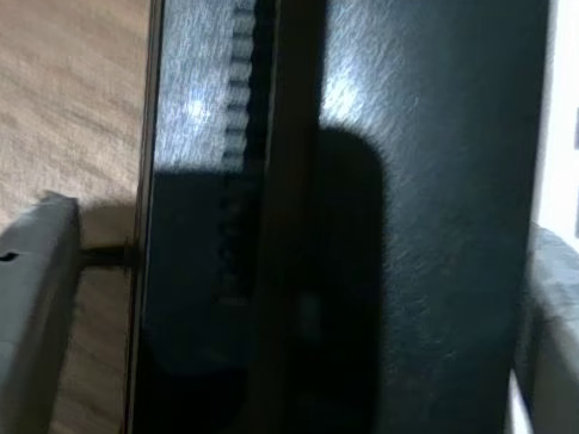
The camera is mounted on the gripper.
Q1. Nearer to camera: the point at (x=68, y=119), or the phone handset at (x=330, y=184)?
A1. The phone handset at (x=330, y=184)

Q2. Nearer to camera: the point at (x=102, y=159), or the point at (x=454, y=29)?
A2. The point at (x=454, y=29)

Q3. Give the depth of the point at (x=484, y=324) relative to the camera. A rough figure will do. Don't use digits.
A3. Eighty-eight millimetres

Q4. How far into the scene is the point at (x=482, y=48), counting from the camera? A rough figure will do. Don't use digits.
A4. Eighty-eight millimetres

Q5. please estimate depth for the point at (x=363, y=285)
A rough figure will do. Don't use digits.
A5. Eighty-six millimetres

